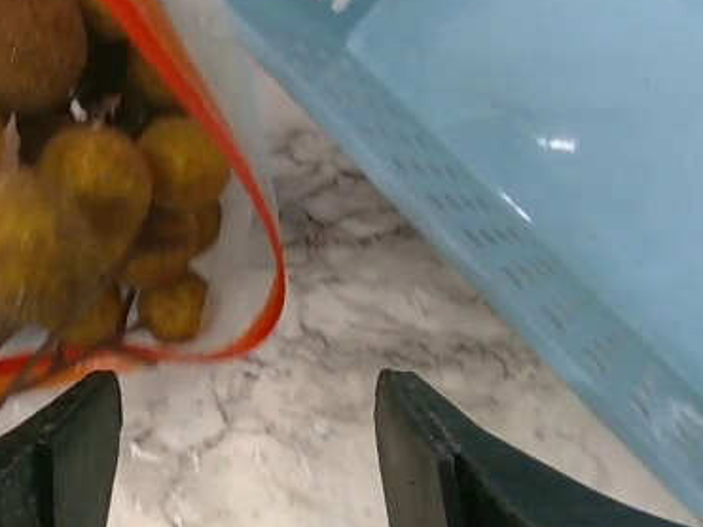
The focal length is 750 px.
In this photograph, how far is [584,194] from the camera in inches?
10.29

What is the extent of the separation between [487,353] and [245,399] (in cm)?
10.7

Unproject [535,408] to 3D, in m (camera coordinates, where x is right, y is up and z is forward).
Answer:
(0.065, -0.052, 0.272)

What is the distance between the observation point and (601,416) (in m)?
0.18

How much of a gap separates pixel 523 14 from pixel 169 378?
21.0 centimetres

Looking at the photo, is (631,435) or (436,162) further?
(436,162)

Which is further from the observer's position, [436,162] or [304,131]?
[304,131]

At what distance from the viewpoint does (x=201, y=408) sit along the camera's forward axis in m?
0.33

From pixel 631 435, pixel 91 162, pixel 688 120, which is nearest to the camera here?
pixel 91 162

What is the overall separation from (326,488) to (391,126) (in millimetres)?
151

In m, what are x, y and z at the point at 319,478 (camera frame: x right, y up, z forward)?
(-0.014, -0.089, 0.306)

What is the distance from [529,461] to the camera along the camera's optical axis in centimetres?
9.8

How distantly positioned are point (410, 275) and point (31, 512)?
212mm

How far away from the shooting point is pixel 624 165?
0.840 ft

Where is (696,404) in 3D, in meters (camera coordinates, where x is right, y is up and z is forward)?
(0.109, -0.045, 0.246)

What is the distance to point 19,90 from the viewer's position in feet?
0.40

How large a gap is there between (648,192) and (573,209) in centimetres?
2.4

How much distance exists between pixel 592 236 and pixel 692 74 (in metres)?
0.06

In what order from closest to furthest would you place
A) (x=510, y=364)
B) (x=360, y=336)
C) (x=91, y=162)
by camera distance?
(x=91, y=162) < (x=510, y=364) < (x=360, y=336)

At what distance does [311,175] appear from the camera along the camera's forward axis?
0.30 meters

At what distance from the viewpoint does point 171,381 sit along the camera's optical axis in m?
0.34

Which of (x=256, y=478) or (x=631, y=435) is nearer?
(x=631, y=435)

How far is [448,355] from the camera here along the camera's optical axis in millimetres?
284
